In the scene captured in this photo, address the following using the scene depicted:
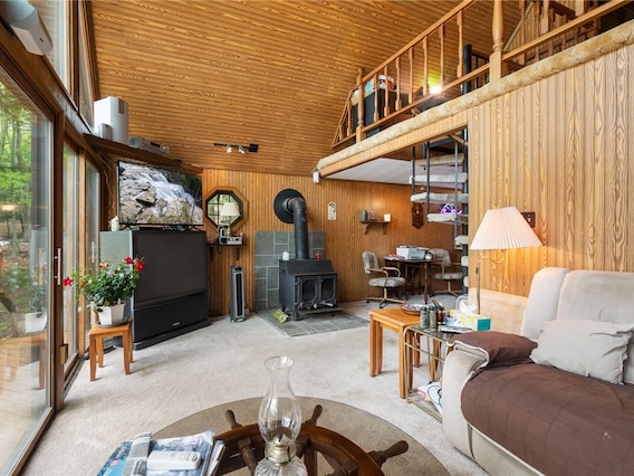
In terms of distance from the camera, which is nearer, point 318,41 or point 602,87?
point 602,87

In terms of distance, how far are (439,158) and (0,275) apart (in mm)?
4067

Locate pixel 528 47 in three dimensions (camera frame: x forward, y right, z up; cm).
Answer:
(247, 160, 145)

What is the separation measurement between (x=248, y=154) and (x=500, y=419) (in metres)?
4.33

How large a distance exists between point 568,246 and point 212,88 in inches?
154

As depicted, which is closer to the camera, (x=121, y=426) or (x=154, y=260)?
(x=121, y=426)

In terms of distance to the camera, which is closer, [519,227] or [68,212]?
[519,227]

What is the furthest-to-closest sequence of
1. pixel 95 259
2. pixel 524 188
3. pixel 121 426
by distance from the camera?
pixel 95 259
pixel 524 188
pixel 121 426

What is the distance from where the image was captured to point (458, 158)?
3525mm

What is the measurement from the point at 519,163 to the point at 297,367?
2.46 m

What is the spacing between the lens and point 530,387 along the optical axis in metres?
1.39

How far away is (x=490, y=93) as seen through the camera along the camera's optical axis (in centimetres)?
261

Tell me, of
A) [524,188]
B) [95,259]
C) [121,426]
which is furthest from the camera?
[95,259]

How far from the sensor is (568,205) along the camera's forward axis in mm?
2164

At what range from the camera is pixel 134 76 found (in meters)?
3.48

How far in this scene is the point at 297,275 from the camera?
4.51 meters

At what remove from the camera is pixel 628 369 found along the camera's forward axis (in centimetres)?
152

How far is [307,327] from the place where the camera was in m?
4.14

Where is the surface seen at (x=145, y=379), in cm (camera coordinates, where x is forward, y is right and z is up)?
(253, -142, -117)

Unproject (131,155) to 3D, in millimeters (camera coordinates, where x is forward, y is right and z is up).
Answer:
(3429, -2096, 921)

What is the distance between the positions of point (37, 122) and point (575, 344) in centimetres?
327

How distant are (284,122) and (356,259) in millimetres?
2812

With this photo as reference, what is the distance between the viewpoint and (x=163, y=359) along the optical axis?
297 cm
